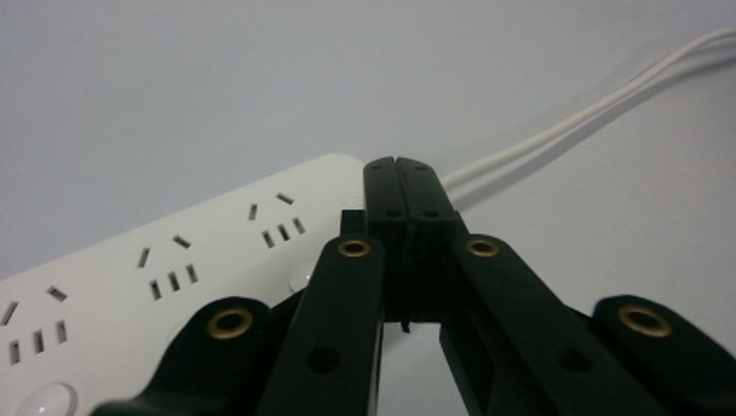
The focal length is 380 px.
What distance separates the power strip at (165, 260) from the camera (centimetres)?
13.7 centimetres.
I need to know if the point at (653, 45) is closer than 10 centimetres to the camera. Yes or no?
No.
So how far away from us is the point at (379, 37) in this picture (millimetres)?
286 millimetres.
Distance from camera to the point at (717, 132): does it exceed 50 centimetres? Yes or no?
No.
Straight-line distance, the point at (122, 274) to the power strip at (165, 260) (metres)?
0.015 metres.
